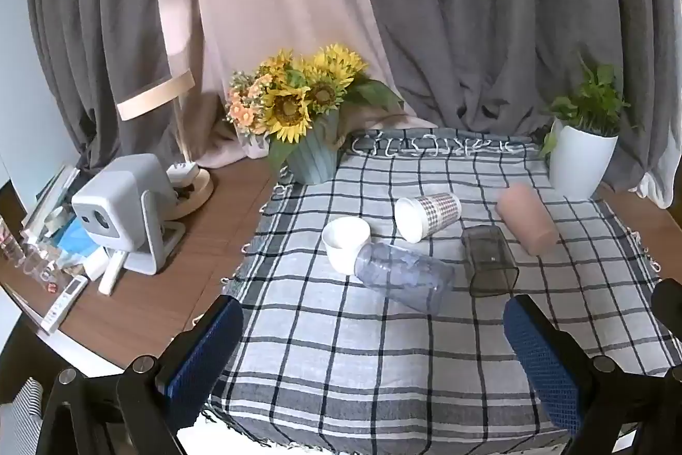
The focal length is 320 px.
1. Ranking the white potted plant and the checked cloth by distance from the camera, which comes out farther? Use a full sentence.
Between the white potted plant and the checked cloth, the greater distance from the camera belongs to the white potted plant.
2. Let's figure out how wide the patterned paper cup at 427,215 is. Use a full sentence.
To grasp the patterned paper cup at 427,215, the gripper must open about 6.2 cm.
3. Determine whether the smoky square cup at 487,260 or the patterned paper cup at 427,215 is closer to the camera. Use a full sentence.
Between the smoky square cup at 487,260 and the patterned paper cup at 427,215, the one that comes first in depth is the smoky square cup.
4. Of the sunflower vase and the white cup at 344,244, which has the smaller depth? Use a full sentence.
Of the sunflower vase and the white cup at 344,244, the lower depth value goes to the white cup.
5. Which is closer to the camera if you compare the pink cup at 527,218 and the wooden table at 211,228? Use a full sentence.
The nearer to the camera, of the pink cup at 527,218 and the wooden table, is the pink cup.
